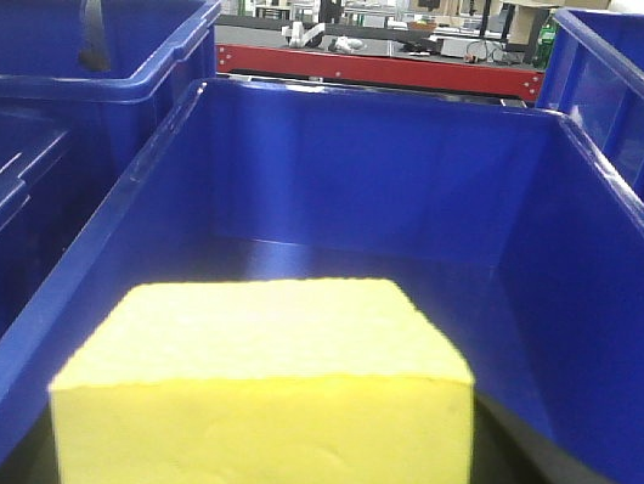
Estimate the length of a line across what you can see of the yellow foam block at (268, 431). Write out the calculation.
Actual size ≈ 5.4 cm
Endpoints: (55, 431), (470, 431)
Size in pixels = 470 − 55 = 415 px
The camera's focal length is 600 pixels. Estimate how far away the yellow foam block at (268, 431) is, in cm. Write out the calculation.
Distance from the camera = focal length × actual size ÷ size in pixels = 600 × 5.4 ÷ 415 = 7.8 cm
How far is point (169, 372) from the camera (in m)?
0.075
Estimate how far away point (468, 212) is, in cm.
61.3
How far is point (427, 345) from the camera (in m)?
0.084
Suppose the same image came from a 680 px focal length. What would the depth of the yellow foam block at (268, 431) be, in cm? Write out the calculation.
Distance from the camera = focal length × actual size ÷ size in pixels = 680 × 5.4 ÷ 415 = 8.8 cm
